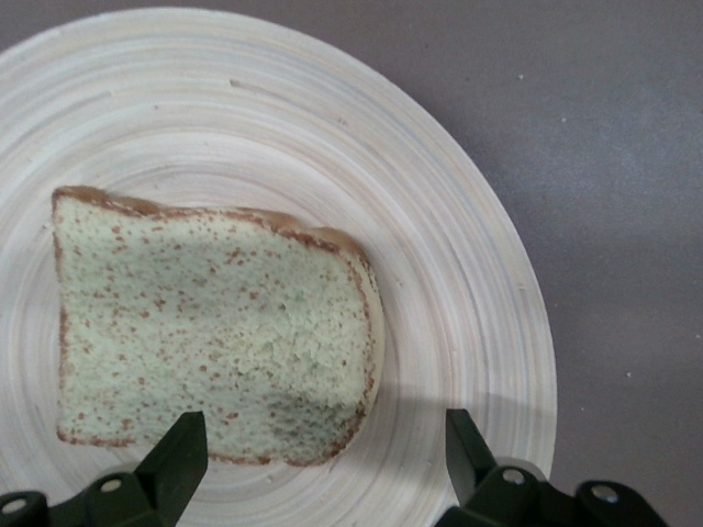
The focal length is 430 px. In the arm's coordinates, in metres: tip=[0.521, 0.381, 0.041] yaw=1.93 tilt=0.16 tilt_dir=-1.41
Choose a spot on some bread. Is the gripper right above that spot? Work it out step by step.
Bread: pixel (240, 315)
Going straight down, the gripper lands at: (331, 410)
Gap right in the picture: about -0.036 m
Gap up in the picture: about 0.039 m
Picture right, in the arm's axes = (cos(yaw), sin(yaw)) = (cos(1.93), sin(1.93)) = (-0.352, 0.936)
Picture up, in the arm's axes = (-sin(yaw), cos(yaw)) = (-0.936, -0.352)
Move = gap right * picture right + gap up * picture up = -0.036 * (-0.352, 0.936) + 0.039 * (-0.936, -0.352) = (-0.024, -0.047) m
Goal = tip + move = (0.521, 0.381) + (-0.024, -0.047) = (0.497, 0.334) m
Distance to move = sqrt((-0.024)^2 + (-0.047)^2) = 0.053 m
Lined up (within 0.02 m)? 0.053 >= 0.02, so no
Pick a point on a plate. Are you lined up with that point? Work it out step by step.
Plate: pixel (174, 107)
Going straight down, the gripper lands at: (331, 410)
Gap right in the picture: about -0.062 m
Gap up in the picture: about 0.124 m
Picture right, in the arm's axes = (cos(yaw), sin(yaw)) = (cos(1.93), sin(1.93)) = (-0.352, 0.936)
Picture up, in the arm's axes = (-sin(yaw), cos(yaw)) = (-0.936, -0.352)
Move = gap right * picture right + gap up * picture up = -0.062 * (-0.352, 0.936) + 0.124 * (-0.936, -0.352) = (-0.094, -0.102) m
Goal = tip + move = (0.521, 0.381) + (-0.094, -0.102) = (0.427, 0.279) m
Distance to move = sqrt((-0.094)^2 + (-0.102)^2) = 0.139 m
Lined up (within 0.02 m)? 0.139 >= 0.02, so no
